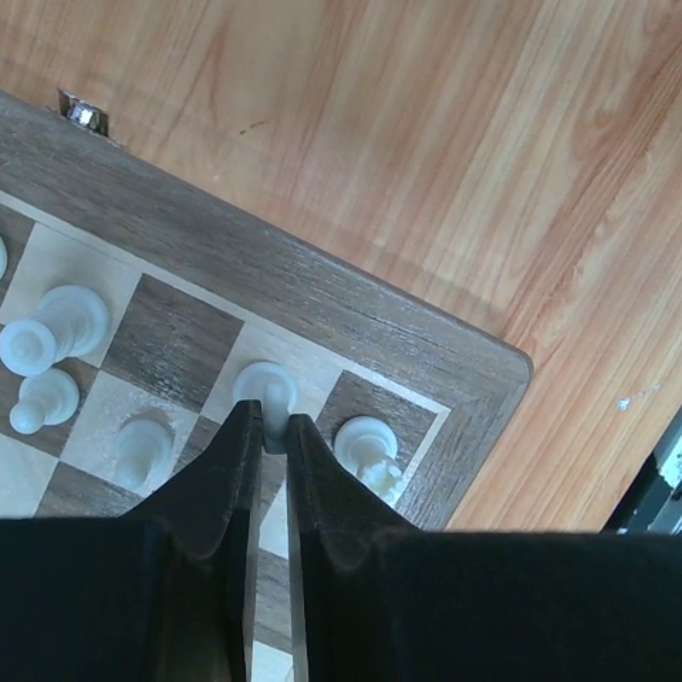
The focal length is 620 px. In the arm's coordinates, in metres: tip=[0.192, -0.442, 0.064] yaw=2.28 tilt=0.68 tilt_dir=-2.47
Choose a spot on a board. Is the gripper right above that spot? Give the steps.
Board: pixel (149, 213)
Spot straight below the gripper: (274, 399)
Error right in the picture ≈ -0.033 m
Error up in the picture ≈ 0.051 m
Picture right, in the arm's axes = (cos(yaw), sin(yaw)) = (cos(2.28), sin(2.28)) = (-0.651, 0.759)
Picture up, in the arm's axes = (-sin(yaw), cos(yaw)) = (-0.759, -0.651)
Move = error right × picture right + error up × picture up = -0.033 × (-0.651, 0.759) + 0.051 × (-0.759, -0.651) = (-0.017, -0.058) m
Target = tip + move = (0.192, -0.442) + (-0.017, -0.058) = (0.175, -0.500) m
Length of the move = √((-0.017)² + (-0.058)²) = 0.060 m
Lined up (within 0.02 m)? 0.060 ≥ 0.02, so no
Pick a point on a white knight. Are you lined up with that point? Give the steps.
White knight: pixel (364, 448)
Spot straight below the gripper: (274, 399)
Error right in the picture ≈ 0.026 m
Error up in the picture ≈ -0.013 m
Picture right, in the arm's axes = (cos(yaw), sin(yaw)) = (cos(2.28), sin(2.28)) = (-0.651, 0.759)
Picture up, in the arm's axes = (-sin(yaw), cos(yaw)) = (-0.759, -0.651)
Move = error right × picture right + error up × picture up = 0.026 × (-0.651, 0.759) + (-0.013) × (-0.759, -0.651) = (-0.007, 0.028) m
Target = tip + move = (0.192, -0.442) + (-0.007, 0.028) = (0.185, -0.414) m
Length of the move = √((-0.007)² + 0.028²) = 0.029 m
Lined up (within 0.02 m)? 0.029 ≥ 0.02, so no
